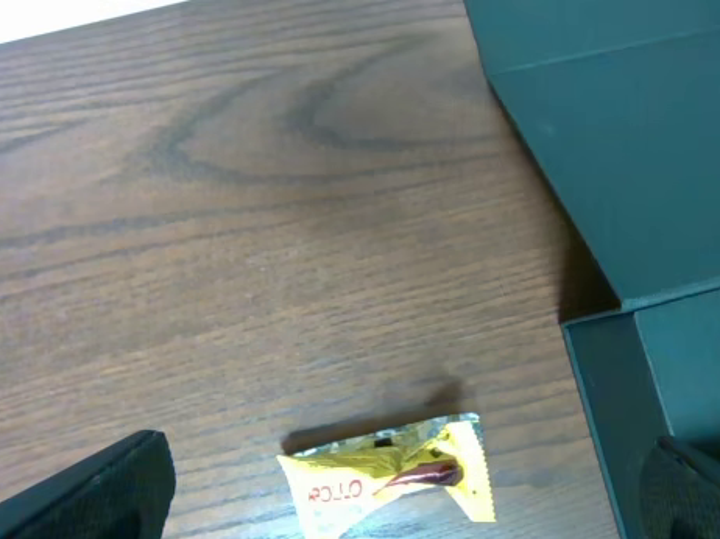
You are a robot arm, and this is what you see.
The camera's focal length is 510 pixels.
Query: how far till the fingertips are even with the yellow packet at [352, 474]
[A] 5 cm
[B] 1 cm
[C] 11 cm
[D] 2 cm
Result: [C]
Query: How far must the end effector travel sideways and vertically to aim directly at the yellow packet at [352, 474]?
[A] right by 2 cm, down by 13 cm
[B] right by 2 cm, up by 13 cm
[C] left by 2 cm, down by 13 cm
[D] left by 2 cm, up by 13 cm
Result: [C]
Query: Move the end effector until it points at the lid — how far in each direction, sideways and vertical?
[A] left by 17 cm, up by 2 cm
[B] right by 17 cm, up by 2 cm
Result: [B]
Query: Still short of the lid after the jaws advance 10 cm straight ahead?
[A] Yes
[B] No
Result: [A]
